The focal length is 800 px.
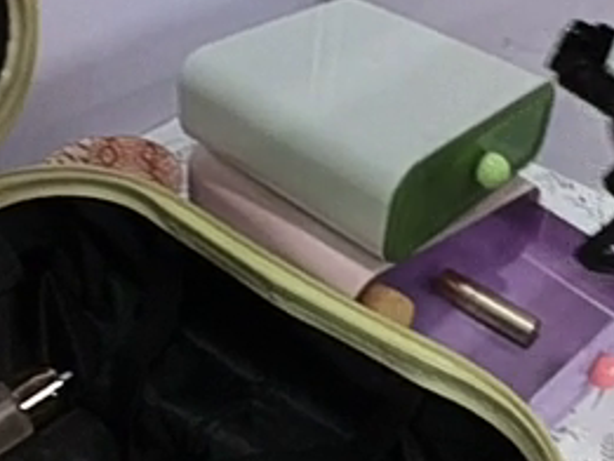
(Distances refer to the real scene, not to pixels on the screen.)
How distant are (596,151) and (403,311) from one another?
34.7 centimetres

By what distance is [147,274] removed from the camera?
494 mm

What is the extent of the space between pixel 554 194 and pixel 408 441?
1.227 feet

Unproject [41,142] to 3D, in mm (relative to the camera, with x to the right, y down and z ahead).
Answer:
(-224, -72, 649)

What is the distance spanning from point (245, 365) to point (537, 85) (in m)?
0.28

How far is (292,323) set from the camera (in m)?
0.43

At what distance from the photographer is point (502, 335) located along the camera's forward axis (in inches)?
21.71

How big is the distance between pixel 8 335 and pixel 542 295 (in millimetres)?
380

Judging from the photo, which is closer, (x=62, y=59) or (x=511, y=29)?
(x=62, y=59)

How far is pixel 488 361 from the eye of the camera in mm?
532

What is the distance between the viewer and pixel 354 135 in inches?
18.61

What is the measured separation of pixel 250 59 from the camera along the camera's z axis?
53.4 centimetres

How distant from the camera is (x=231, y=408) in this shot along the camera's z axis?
0.44 meters

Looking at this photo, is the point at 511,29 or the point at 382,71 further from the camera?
the point at 511,29

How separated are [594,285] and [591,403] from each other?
96 millimetres

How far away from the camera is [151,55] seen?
27.83 inches

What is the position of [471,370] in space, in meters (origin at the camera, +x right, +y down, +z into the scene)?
(0.078, 0.067, 0.373)

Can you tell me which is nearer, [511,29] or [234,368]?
[234,368]

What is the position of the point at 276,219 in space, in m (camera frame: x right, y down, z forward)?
(-0.020, -0.007, 0.537)

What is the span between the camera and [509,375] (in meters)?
0.53

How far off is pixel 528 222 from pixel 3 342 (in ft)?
1.29

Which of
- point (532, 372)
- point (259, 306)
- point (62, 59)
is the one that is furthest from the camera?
point (62, 59)

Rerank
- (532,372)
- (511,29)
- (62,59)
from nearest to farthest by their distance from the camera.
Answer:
(532,372), (62,59), (511,29)
